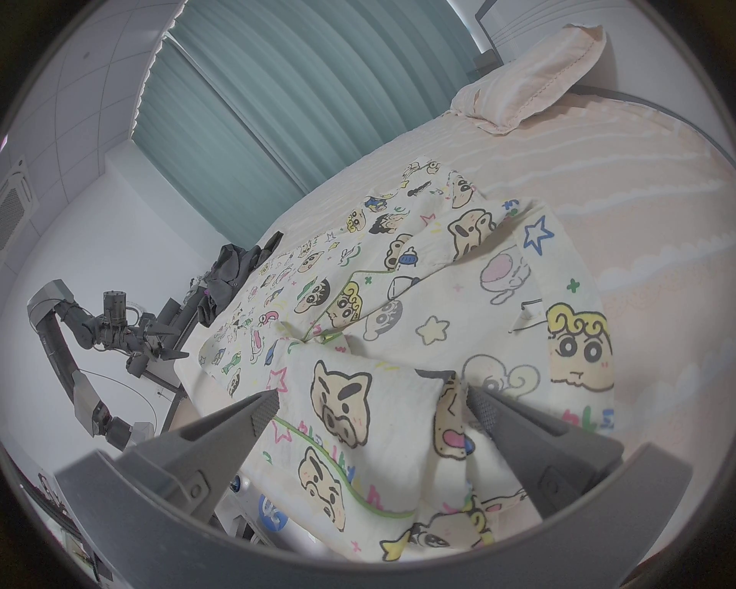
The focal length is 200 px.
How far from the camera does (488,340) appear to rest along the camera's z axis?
101 mm

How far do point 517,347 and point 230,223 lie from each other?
2.892 m

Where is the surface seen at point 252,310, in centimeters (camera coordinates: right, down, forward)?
(-25.0, 3.3, 39.5)

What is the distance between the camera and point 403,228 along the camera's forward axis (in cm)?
20.4

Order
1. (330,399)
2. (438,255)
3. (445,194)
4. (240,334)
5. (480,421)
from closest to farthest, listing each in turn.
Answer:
(480,421)
(330,399)
(438,255)
(445,194)
(240,334)

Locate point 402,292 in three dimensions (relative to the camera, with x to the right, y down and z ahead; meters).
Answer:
(0.030, -0.002, 0.166)

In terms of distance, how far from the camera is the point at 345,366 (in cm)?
10.1

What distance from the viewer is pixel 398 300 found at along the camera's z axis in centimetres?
16.2

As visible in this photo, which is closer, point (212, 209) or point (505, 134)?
point (505, 134)

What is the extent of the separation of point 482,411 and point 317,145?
1.837 m

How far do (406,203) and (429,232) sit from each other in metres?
0.121

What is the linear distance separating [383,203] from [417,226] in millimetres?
126

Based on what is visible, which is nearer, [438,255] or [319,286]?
[438,255]

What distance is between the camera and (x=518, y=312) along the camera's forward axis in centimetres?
9.7

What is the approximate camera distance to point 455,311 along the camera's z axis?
0.127 m

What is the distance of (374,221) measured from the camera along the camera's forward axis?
27.1 cm

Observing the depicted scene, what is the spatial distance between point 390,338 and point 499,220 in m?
0.116

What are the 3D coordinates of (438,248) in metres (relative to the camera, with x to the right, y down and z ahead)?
(0.059, -0.038, 0.156)

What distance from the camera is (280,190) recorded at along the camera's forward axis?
1.705 meters

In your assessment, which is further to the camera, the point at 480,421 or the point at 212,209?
the point at 212,209

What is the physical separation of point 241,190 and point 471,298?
2408 mm

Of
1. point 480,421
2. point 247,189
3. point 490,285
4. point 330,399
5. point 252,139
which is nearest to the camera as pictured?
point 480,421

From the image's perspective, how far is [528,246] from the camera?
10.7 centimetres
